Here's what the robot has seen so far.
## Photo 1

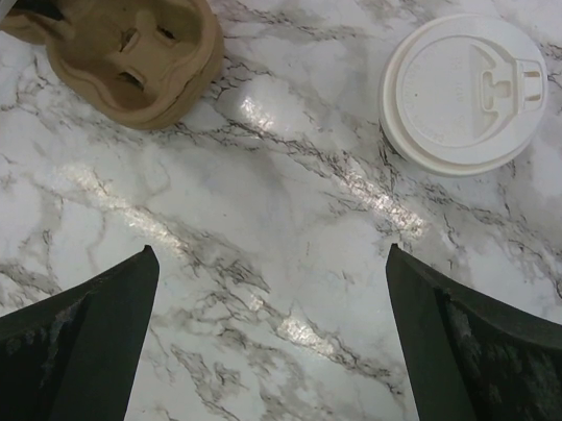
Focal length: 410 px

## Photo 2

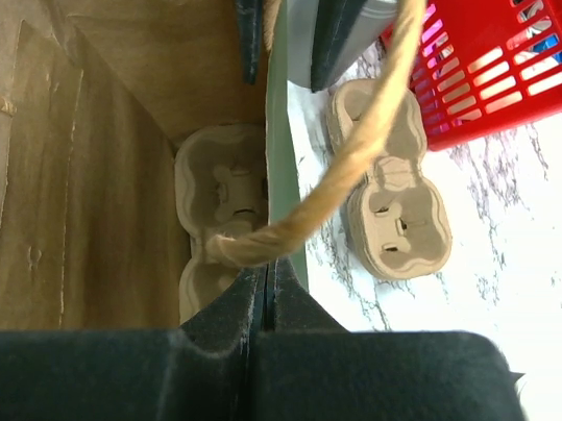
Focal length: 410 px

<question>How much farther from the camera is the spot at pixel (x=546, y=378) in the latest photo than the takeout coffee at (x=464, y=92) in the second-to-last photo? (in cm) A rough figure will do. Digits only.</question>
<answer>30</answer>
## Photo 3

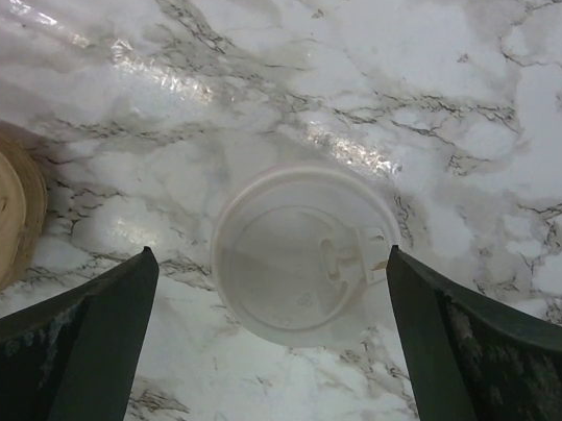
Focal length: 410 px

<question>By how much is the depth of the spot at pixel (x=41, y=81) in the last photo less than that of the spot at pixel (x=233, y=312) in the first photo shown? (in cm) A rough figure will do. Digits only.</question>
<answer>7</answer>
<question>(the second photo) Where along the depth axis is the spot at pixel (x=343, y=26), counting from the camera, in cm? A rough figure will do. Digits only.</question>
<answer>13</answer>
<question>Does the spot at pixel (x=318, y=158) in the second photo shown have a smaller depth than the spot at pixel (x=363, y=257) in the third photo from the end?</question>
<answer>No.</answer>
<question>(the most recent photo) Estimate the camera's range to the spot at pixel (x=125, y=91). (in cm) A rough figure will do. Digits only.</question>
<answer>28</answer>
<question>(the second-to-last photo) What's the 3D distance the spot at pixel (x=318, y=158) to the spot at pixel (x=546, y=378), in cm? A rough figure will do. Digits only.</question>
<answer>41</answer>
